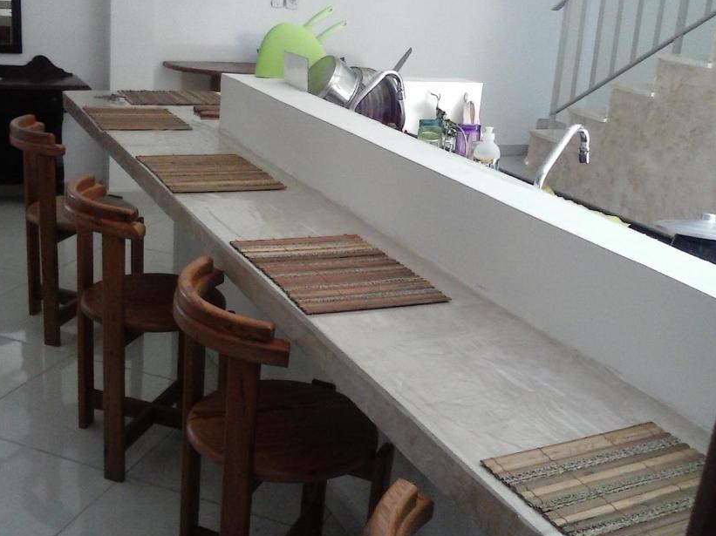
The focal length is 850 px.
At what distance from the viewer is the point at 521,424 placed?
3.84 ft

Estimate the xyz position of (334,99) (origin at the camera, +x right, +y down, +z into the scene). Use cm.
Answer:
(-8, -55, 279)

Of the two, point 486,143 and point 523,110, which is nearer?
point 486,143

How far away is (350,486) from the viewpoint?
220 centimetres

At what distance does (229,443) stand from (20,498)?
0.98 metres

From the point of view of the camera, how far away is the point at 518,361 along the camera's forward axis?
4.47ft

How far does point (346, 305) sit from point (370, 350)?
184mm

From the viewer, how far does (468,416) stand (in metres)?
1.18

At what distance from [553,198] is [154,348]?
6.22 ft

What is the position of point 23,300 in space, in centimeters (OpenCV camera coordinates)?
(-137, 13, 344)

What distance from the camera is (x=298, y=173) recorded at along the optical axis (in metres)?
2.47

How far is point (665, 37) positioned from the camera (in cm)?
604

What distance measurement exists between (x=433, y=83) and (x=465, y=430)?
2.23 metres

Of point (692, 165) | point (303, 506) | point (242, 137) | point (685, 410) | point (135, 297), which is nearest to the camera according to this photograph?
point (685, 410)

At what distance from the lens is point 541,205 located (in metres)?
1.59

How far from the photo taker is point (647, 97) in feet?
15.3

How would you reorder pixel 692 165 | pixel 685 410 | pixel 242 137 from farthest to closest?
pixel 692 165, pixel 242 137, pixel 685 410

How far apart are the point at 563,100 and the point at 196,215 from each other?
5288mm

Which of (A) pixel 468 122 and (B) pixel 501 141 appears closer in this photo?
(A) pixel 468 122

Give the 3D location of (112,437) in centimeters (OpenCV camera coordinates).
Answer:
(-66, 46, 226)

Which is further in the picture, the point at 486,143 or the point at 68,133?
the point at 68,133

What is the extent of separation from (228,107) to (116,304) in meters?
1.08

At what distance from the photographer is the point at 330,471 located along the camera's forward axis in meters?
1.60
